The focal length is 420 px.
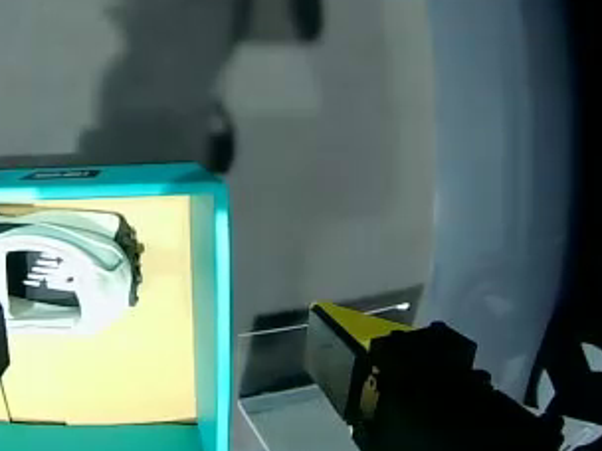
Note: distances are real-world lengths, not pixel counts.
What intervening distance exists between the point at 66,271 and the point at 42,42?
20.7 centimetres

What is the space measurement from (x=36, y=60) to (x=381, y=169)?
0.36m

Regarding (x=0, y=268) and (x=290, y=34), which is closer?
(x=0, y=268)

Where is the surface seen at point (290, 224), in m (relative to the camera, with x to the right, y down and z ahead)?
(-0.011, -0.001, 0.418)

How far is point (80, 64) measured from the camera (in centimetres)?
31.0

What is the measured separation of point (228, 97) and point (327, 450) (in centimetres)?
32.6

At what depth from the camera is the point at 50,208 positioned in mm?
330

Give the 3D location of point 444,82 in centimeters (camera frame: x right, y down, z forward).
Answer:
(17.7, -15.6, 45.5)

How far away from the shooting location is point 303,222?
16.67 inches

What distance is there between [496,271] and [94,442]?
543 millimetres

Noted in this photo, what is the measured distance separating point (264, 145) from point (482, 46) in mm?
322

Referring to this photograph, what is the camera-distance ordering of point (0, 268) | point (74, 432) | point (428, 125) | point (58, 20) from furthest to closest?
point (428, 125), point (74, 432), point (58, 20), point (0, 268)

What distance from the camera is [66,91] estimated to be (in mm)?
312

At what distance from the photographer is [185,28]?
0.34m

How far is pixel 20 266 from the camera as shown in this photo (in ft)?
0.94

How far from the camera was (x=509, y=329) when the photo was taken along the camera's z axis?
0.61 metres

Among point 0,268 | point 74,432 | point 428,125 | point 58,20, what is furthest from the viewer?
point 428,125

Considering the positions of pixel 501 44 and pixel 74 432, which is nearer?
pixel 74 432

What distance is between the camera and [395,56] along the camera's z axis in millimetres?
423

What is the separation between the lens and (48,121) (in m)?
0.31

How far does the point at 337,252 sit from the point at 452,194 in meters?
0.17

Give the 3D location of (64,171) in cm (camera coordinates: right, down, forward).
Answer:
(-19.1, -4.2, 30.0)
